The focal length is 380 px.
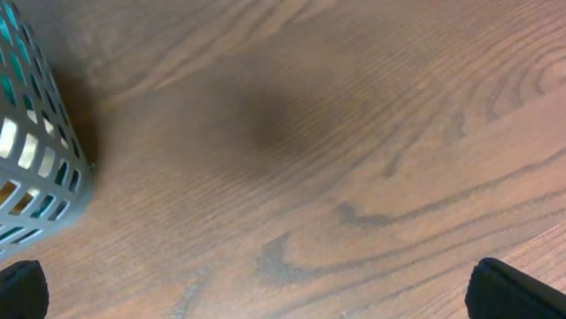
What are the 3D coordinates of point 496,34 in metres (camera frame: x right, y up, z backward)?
(0.208, 0.122, -0.380)

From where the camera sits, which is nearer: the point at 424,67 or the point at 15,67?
the point at 15,67

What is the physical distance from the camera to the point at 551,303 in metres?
0.075

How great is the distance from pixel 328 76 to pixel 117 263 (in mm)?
255

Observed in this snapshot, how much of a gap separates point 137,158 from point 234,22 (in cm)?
17.0

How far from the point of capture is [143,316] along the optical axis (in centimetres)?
30.5

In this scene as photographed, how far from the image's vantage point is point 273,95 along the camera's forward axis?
1.191 ft

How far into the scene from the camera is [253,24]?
0.388m

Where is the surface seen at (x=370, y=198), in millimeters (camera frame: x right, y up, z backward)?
(75, -34, -332)

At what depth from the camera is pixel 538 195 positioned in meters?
0.332

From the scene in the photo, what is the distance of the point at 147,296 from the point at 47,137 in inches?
5.91

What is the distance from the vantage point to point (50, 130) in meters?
0.259

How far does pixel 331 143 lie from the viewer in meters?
0.348

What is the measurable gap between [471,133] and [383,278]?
153 mm

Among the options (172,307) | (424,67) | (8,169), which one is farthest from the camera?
(424,67)

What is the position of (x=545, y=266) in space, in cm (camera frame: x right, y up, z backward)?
(20.9, -8.5, -31.4)

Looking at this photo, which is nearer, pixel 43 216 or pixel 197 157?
pixel 43 216

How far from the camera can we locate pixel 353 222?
326 millimetres

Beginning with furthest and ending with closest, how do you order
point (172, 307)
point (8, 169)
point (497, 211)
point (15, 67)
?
point (497, 211) > point (172, 307) > point (15, 67) > point (8, 169)

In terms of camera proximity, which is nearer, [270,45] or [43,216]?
[43,216]

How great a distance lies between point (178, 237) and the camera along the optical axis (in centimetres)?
32.3

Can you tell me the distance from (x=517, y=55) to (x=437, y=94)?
8.9cm

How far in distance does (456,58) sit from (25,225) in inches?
15.49
